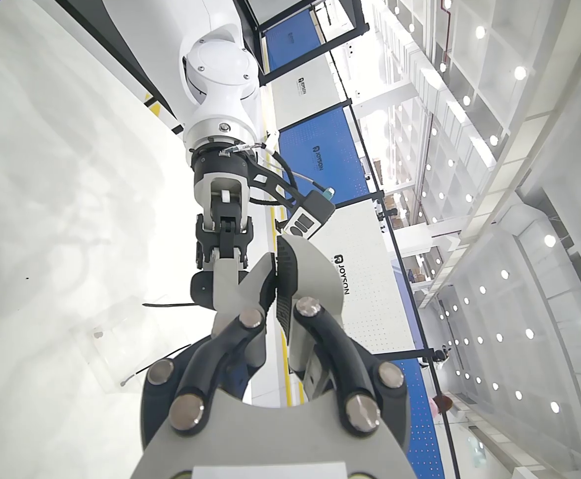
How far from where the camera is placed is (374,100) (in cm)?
486.7

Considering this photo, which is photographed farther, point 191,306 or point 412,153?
point 412,153

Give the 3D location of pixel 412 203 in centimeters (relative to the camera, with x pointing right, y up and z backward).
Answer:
(303.1, 83.8, -607.2)

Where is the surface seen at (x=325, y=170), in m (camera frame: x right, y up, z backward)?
(0.302, 0.605, -2.196)

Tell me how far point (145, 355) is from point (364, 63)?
5.972 m

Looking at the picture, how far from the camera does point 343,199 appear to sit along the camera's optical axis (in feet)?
6.810

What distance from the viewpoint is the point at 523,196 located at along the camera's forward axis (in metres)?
3.836

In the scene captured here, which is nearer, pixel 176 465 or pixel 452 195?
pixel 176 465

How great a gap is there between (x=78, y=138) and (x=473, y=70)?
5671 mm

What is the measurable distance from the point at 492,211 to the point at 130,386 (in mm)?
5391

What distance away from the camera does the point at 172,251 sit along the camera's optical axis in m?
0.408

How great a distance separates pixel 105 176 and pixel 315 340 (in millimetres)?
378

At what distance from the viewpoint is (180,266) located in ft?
1.371

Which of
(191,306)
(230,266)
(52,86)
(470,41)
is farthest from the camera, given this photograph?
(470,41)

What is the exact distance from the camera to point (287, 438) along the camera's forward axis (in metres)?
0.054

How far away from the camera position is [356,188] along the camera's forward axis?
207.9 cm

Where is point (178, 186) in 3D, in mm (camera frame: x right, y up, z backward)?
(-216, 96, -450)

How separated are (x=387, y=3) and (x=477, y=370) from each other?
823.1cm

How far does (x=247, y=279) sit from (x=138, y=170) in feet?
1.221

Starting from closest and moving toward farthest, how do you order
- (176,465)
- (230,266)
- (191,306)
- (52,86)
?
(176,465) → (230,266) → (52,86) → (191,306)

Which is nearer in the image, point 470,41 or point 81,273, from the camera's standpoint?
point 81,273

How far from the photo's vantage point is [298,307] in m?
0.087

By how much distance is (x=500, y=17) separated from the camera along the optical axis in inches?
120.71
